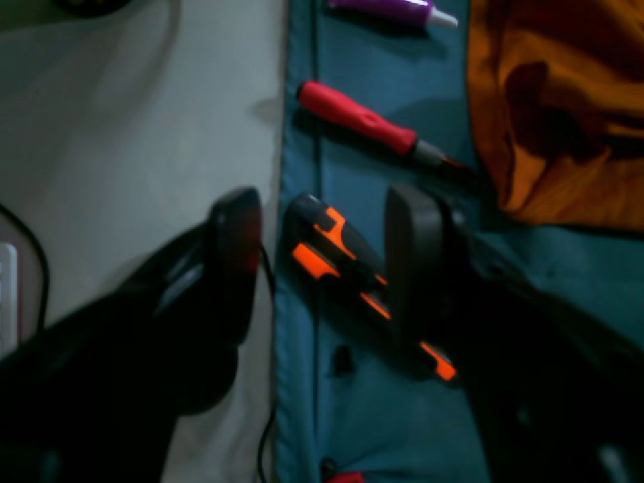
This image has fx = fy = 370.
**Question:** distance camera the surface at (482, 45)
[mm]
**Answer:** 243 mm.

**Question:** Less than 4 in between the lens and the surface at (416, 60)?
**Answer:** No.

